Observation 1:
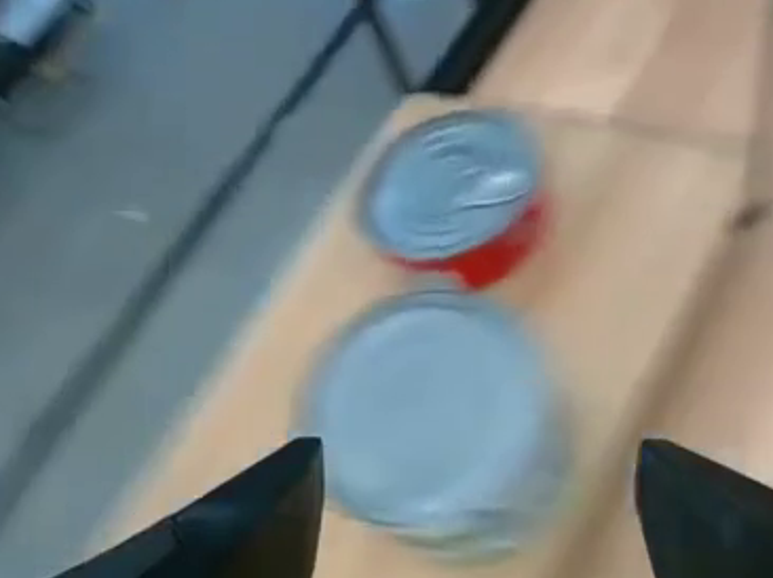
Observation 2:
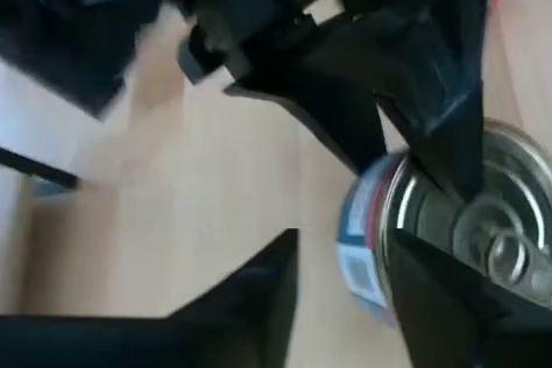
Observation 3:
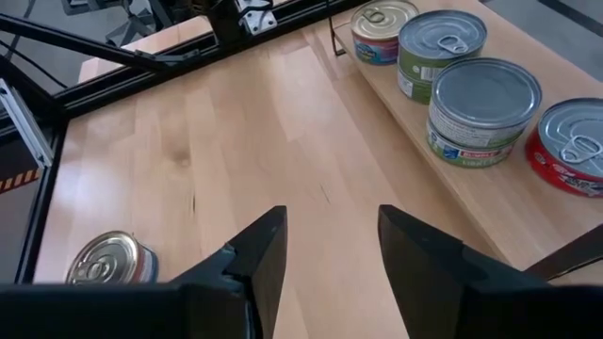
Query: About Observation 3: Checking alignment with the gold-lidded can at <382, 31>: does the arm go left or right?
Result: Right
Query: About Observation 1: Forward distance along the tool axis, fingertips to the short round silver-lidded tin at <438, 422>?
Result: Approximately 9.8 cm
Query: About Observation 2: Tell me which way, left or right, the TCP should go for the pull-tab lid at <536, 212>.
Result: Right
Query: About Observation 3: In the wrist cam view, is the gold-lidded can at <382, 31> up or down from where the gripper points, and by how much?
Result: Up: 8.1 cm
